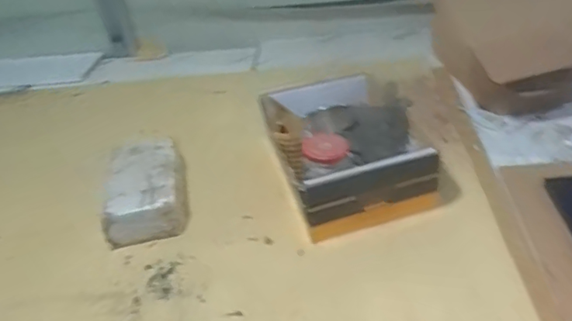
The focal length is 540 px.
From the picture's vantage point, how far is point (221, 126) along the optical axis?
1185 mm

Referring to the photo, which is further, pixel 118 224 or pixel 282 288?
pixel 118 224

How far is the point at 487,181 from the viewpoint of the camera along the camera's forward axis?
0.84m

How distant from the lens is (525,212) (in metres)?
0.77

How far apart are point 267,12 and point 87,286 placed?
36.72 inches

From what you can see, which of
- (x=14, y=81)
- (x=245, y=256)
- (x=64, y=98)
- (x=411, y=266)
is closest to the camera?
(x=411, y=266)

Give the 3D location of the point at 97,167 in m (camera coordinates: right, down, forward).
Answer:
(-0.329, 0.011, 1.009)

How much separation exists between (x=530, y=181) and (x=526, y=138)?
15.0cm

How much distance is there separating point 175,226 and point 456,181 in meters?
0.43

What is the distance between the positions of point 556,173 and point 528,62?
1.238ft

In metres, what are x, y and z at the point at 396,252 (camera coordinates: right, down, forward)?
(0.153, 0.127, 0.739)

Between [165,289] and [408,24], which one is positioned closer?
[165,289]

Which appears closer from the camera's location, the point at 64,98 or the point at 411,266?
the point at 411,266

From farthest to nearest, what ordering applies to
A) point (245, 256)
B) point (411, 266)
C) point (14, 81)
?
point (14, 81), point (245, 256), point (411, 266)

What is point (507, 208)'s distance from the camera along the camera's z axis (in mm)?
785

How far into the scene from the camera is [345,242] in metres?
0.78

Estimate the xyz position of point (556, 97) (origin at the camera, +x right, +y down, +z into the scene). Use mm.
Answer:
(508, -119, 970)

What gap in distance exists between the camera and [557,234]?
72.9cm

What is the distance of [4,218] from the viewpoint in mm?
985

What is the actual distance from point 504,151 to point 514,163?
0.03m

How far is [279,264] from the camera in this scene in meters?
0.77

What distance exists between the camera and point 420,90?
1.07 meters

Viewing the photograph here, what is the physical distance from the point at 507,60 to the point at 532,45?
0.06m
